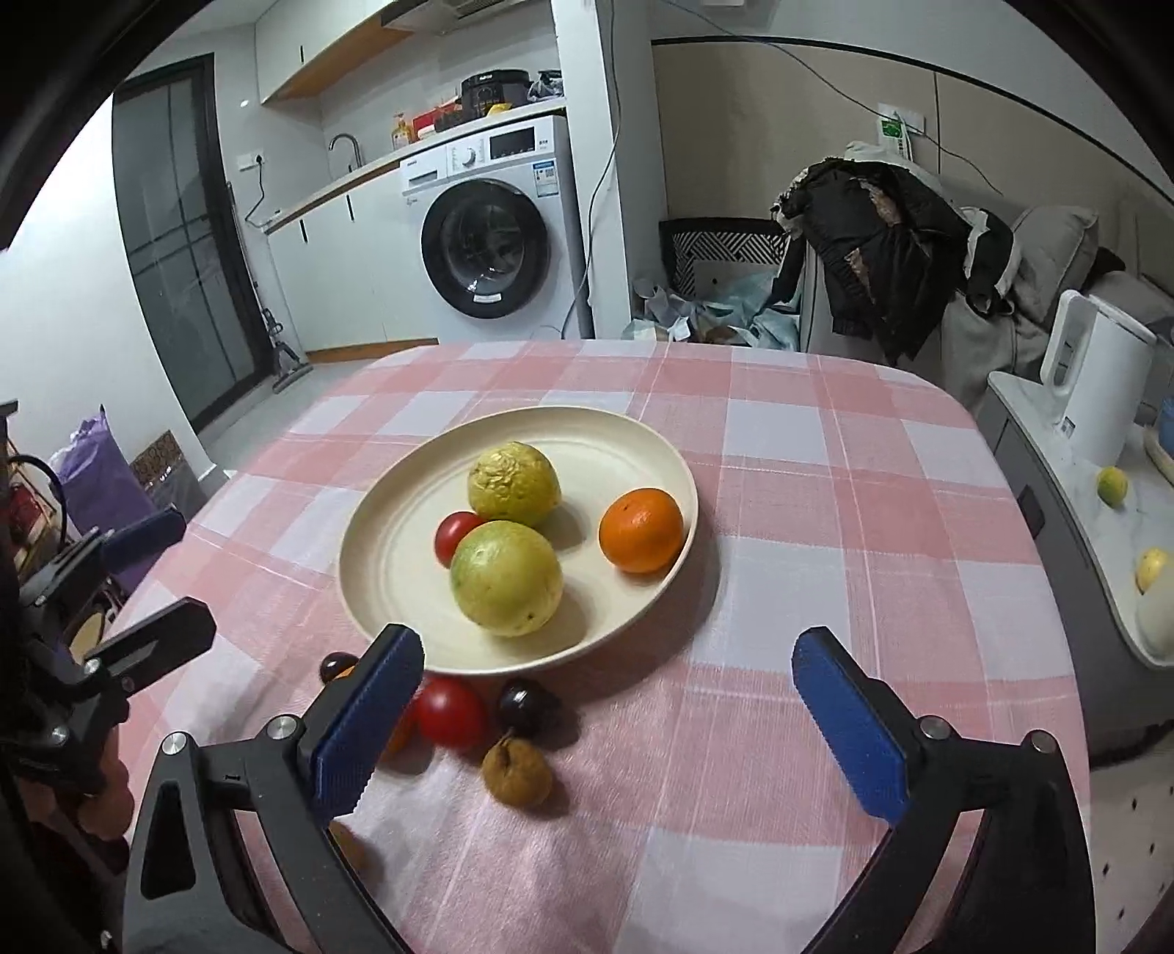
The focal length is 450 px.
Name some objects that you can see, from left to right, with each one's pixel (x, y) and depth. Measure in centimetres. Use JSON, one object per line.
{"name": "dark purple grape", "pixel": [334, 663], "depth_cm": 16.9}
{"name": "beige plate", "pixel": [389, 570], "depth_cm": 23.3}
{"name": "red cherry tomato", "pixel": [449, 712], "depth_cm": 14.6}
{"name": "red cherry tomato", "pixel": [452, 530], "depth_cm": 21.0}
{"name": "white washing machine", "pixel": [494, 216], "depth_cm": 131.0}
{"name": "yellow-green fruit", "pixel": [506, 577], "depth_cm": 16.6}
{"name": "yellow-green fruit", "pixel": [514, 481], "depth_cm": 21.3}
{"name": "dark purple grape", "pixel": [524, 707], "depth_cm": 15.0}
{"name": "orange fruit", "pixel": [642, 531], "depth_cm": 19.1}
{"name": "black jacket", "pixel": [891, 249], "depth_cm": 65.0}

